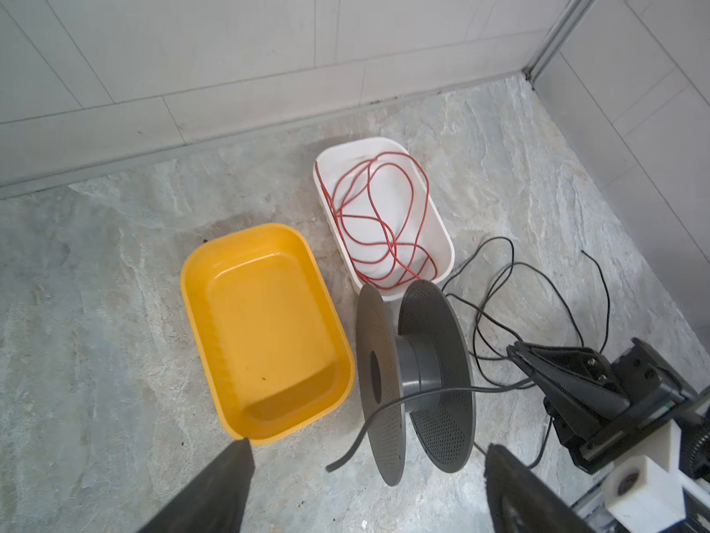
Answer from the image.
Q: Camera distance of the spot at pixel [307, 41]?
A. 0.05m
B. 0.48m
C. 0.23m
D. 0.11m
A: B
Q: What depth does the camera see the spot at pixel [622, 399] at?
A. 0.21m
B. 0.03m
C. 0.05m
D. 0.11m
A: A
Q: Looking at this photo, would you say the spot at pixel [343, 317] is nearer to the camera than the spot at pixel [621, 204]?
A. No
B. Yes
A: B
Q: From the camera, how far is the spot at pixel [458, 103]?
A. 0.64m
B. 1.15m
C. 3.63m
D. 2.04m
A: A
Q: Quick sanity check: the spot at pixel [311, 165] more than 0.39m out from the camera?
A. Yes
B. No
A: A
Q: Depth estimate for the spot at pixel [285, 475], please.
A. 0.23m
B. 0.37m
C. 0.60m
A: B
